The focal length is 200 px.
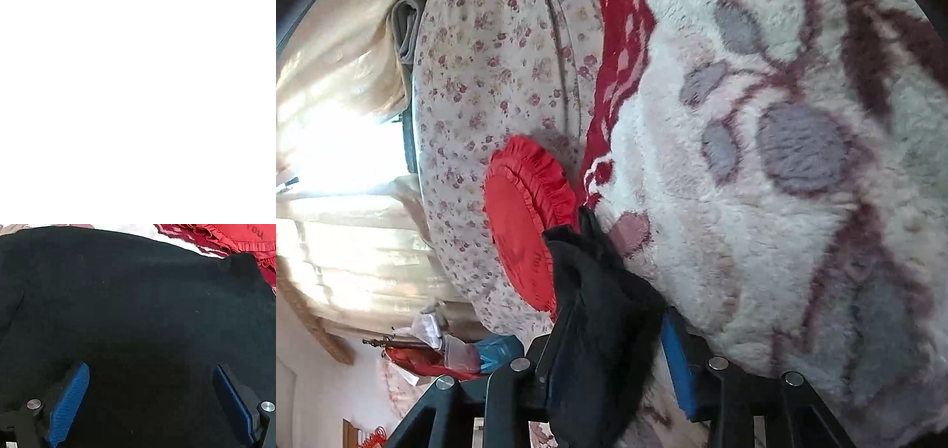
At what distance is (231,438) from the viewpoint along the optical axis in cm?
11.6

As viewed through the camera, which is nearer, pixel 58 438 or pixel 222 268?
pixel 58 438

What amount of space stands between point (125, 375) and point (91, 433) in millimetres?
42

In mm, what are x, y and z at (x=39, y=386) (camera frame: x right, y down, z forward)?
(-59, 31, 105)

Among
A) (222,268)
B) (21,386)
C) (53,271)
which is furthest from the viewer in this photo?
(222,268)

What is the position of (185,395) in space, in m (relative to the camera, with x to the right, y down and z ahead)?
(0.030, 0.040, 0.123)

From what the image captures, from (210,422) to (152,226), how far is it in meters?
0.24

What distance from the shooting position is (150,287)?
5.93 inches

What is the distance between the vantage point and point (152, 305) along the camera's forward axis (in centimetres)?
14.5

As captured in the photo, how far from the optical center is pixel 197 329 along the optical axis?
14.5 centimetres

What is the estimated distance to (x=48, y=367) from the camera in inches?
4.36

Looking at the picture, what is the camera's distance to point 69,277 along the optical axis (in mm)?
135

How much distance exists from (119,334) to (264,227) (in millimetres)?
374

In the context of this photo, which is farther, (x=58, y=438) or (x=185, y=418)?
(x=185, y=418)

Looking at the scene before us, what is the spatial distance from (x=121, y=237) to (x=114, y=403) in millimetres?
138

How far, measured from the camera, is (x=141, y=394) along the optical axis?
0.12m

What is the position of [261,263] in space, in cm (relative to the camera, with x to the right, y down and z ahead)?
(23.3, -13.5, 30.3)

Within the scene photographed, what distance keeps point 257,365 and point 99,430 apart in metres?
0.13

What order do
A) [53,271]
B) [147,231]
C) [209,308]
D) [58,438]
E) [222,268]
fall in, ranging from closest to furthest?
[58,438], [53,271], [209,308], [222,268], [147,231]

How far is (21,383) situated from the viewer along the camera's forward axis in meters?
0.10

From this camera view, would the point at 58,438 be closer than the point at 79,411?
Yes

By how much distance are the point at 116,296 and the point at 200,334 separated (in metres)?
0.07

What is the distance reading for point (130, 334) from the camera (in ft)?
0.43
